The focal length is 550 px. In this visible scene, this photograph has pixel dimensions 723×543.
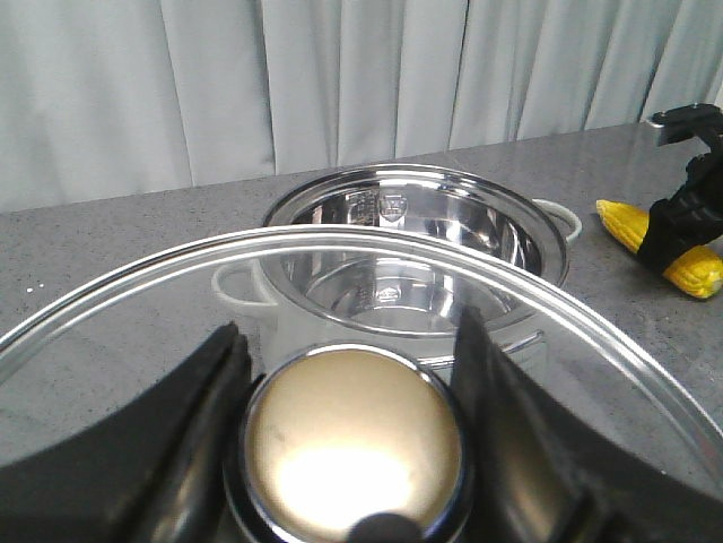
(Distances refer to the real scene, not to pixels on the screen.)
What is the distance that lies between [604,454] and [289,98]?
0.710 m

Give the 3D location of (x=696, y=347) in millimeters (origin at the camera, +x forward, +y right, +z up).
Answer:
(516, 308, -94)

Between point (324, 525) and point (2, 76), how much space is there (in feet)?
2.304

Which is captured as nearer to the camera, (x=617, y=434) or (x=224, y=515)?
(x=224, y=515)

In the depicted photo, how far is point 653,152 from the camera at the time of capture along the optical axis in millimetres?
890

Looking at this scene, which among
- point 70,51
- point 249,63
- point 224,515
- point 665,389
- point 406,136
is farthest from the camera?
point 406,136

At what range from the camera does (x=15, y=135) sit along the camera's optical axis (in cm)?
65.5

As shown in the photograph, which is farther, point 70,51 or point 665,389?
point 70,51

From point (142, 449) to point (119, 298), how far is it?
117mm

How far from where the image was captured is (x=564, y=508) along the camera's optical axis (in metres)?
0.070

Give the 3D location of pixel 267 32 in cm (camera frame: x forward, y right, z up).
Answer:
(67.7, -11.6, 26.0)

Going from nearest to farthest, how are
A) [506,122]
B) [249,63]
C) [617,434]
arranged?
[617,434]
[249,63]
[506,122]

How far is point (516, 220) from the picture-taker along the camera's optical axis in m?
0.457

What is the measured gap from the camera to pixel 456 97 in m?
0.842

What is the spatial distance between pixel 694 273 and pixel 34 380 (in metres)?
0.620

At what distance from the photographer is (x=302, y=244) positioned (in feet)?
0.690

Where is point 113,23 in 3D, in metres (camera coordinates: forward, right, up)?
(0.624, -0.278, 0.249)

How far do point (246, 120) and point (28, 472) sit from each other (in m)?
0.708

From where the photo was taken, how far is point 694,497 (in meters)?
0.066

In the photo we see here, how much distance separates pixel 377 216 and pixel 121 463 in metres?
0.455

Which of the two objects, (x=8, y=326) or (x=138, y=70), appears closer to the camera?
(x=8, y=326)

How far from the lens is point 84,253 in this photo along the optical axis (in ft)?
2.069

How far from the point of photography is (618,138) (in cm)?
93.7
